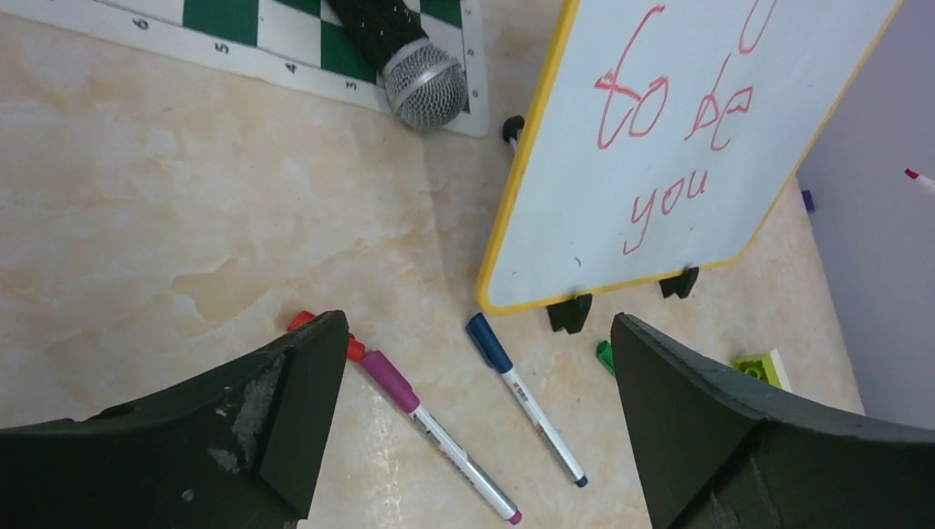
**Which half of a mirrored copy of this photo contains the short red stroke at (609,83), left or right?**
Left.

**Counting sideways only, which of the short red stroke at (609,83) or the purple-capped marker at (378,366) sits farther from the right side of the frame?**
The purple-capped marker.

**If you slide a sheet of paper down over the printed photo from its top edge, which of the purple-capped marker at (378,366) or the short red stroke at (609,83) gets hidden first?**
The short red stroke.

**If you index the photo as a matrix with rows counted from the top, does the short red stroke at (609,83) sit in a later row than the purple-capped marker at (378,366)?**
No.

